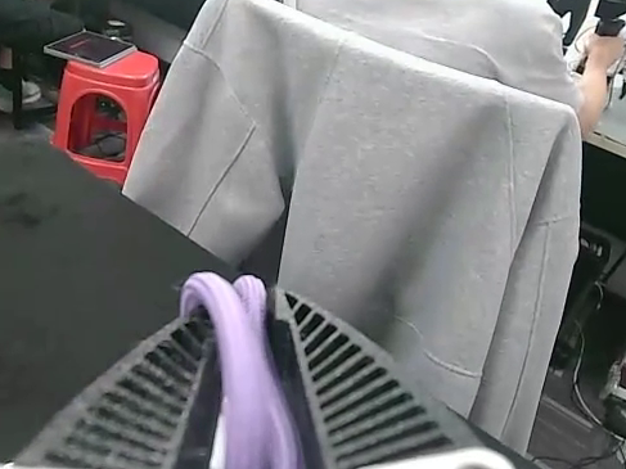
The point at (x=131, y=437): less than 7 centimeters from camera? no
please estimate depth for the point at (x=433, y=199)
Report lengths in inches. 24 inches
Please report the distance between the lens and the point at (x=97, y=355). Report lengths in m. 0.47 meters
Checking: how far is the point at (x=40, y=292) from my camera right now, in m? 0.51 meters
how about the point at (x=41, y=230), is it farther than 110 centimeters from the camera no
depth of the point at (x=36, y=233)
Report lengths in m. 0.57 meters
